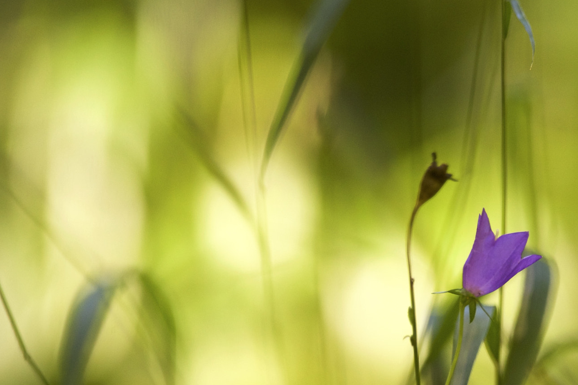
the purple flower located at 494,259 depth value ... 21cm.
